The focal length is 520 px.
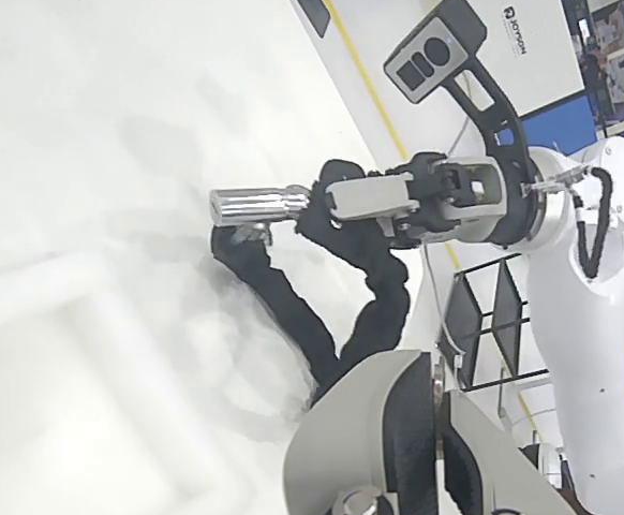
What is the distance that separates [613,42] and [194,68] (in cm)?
560.1

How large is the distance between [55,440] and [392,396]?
0.22m

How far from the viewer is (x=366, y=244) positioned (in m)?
0.34

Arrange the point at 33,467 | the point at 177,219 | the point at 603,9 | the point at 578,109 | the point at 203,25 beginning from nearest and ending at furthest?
the point at 33,467 → the point at 177,219 → the point at 203,25 → the point at 578,109 → the point at 603,9

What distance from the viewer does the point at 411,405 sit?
0.11m

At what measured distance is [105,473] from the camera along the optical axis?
0.885ft

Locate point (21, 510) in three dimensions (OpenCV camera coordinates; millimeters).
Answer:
(-130, 111, 236)

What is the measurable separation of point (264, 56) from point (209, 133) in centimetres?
16.5

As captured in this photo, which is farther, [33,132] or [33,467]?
[33,132]

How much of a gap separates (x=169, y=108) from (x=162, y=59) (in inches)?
1.67

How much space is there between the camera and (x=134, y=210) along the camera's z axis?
0.38 metres

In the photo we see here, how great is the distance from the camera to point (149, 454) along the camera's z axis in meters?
0.29

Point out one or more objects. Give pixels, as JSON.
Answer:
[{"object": "key", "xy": [439, 384]}]

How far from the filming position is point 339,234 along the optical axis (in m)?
0.34

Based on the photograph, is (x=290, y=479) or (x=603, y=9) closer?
(x=290, y=479)

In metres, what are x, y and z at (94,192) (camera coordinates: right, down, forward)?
(-0.130, -0.036, 0.365)

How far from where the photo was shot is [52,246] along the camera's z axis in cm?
32.5

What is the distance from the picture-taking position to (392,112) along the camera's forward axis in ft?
10.79
